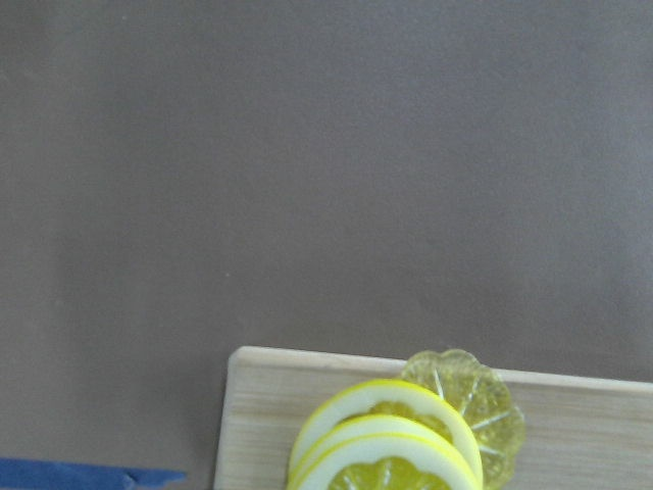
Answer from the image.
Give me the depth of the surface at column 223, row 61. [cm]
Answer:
18.1 cm
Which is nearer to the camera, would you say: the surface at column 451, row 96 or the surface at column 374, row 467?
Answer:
the surface at column 374, row 467
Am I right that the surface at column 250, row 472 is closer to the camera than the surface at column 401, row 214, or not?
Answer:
yes
